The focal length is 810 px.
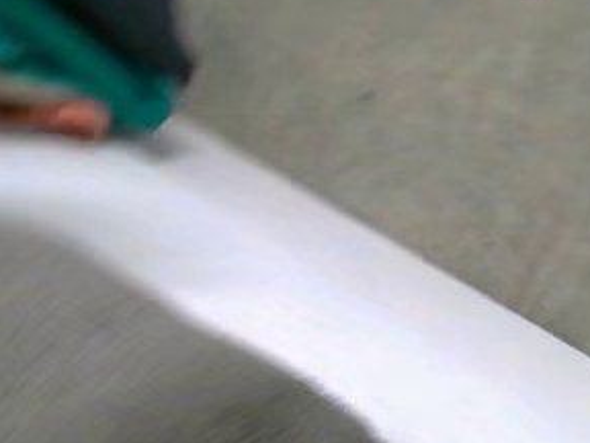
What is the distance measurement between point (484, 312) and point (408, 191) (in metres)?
0.137

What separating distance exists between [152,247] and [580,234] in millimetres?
339

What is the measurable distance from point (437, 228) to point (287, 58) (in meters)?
0.220

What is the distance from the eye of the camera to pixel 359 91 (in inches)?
28.56

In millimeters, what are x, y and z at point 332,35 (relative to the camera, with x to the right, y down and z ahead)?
(34, -167, 740)

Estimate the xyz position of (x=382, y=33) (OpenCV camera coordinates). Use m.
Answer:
(0.076, -0.163, 0.711)

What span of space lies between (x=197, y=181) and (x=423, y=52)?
22.3cm

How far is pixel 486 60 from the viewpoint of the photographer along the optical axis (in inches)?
25.98

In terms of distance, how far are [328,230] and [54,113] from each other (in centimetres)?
23.1

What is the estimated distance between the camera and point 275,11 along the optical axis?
30.52 inches

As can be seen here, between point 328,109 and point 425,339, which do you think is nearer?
point 425,339

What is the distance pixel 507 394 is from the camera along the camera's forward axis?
459mm

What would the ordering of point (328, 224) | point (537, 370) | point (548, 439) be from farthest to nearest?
point (328, 224) > point (537, 370) > point (548, 439)

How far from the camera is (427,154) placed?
0.690 m

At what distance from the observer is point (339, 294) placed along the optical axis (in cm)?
50.8

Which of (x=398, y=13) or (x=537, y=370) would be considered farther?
(x=398, y=13)

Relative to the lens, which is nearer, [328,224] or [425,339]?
[425,339]

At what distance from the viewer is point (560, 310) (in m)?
0.628

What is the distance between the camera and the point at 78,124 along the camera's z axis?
56.0 cm

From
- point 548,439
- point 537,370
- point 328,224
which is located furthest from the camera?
point 328,224

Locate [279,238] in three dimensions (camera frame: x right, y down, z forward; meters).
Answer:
(-0.011, 0.013, 0.570)

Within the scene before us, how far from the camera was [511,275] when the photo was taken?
2.130 feet

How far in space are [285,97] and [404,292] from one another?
27.3cm
